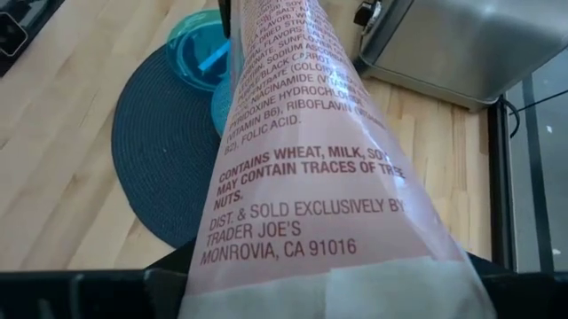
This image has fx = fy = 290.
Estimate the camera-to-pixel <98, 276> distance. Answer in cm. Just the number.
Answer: 3.4
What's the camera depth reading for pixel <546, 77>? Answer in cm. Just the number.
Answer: 191.1
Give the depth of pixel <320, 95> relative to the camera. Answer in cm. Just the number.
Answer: 7.7
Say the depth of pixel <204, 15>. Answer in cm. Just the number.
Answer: 48.1
